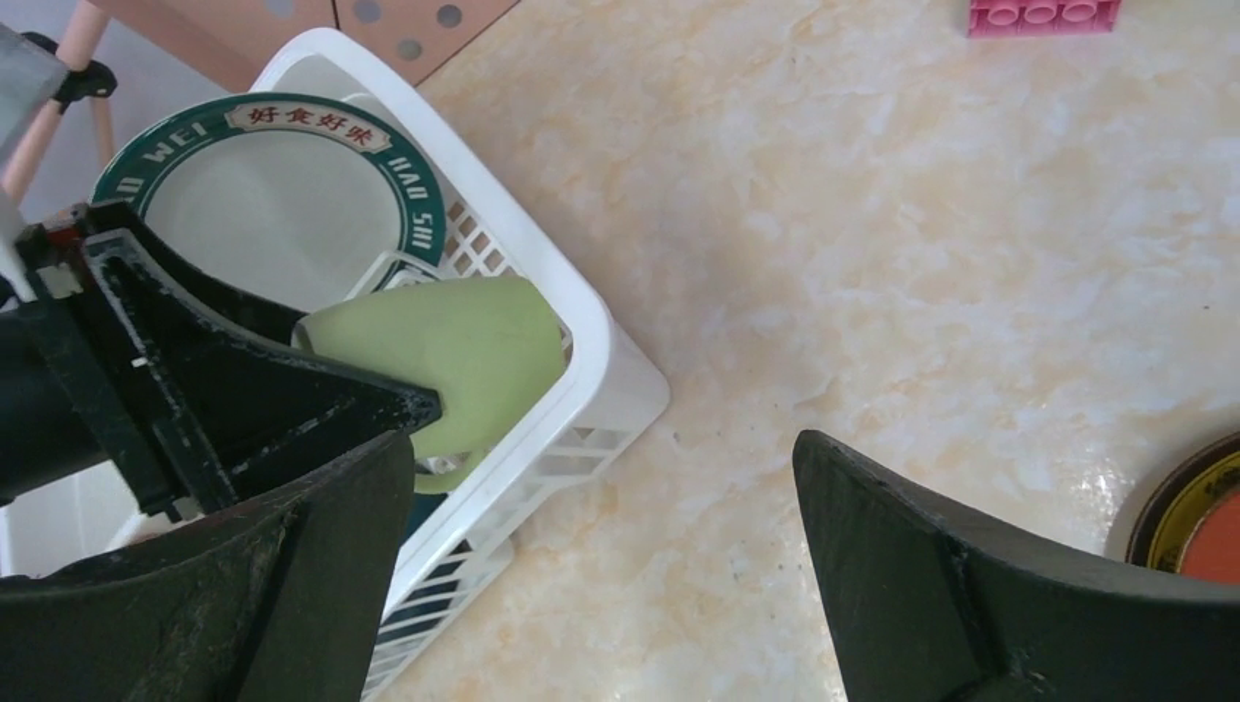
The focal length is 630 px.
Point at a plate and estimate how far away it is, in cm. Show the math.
Position in the image: (281, 186)
Endpoints: (140, 136), (443, 253)
Size in pixels = √((443 - 140)² + (253 - 136)²) = 325 px
Real size ≈ 18.4 cm
Depth = focal length · real size / size in pixels = 630 · 18.4 / 325 = 35.7 cm
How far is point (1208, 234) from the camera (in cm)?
27.6
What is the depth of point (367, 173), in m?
0.40
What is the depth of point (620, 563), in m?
0.37
